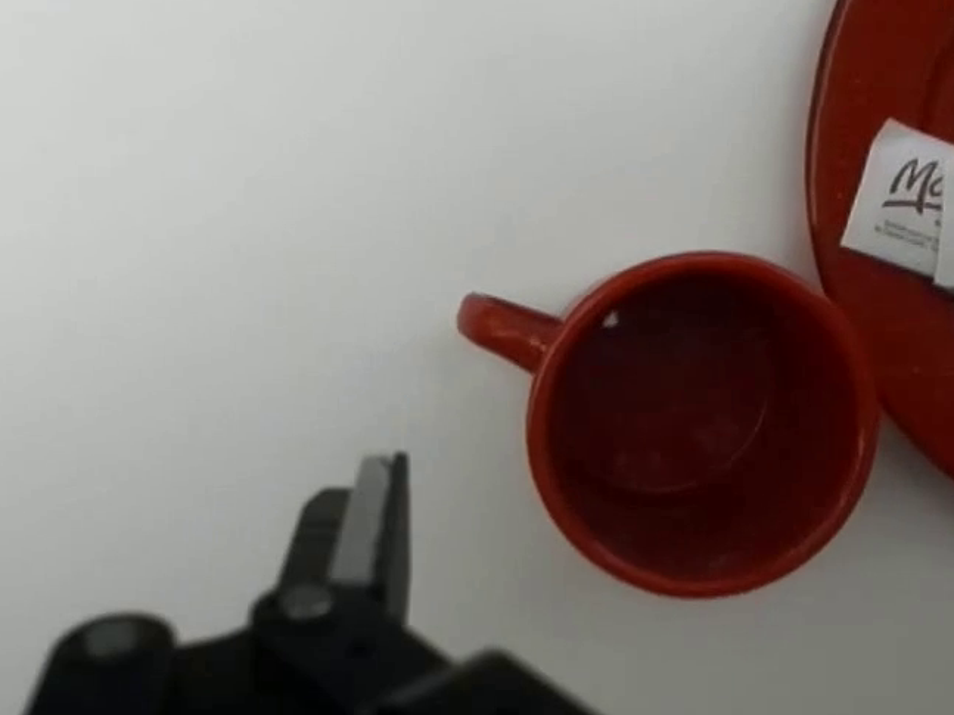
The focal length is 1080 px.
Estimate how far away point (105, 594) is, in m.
0.377
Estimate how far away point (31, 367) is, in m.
0.367
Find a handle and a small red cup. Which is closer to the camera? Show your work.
Handle: at (512, 330), depth ≈ 30.1 cm
Small red cup: at (702, 401), depth ≈ 36.0 cm
Depths: 30.1 < 36.0
Closer: handle
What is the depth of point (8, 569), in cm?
37.7
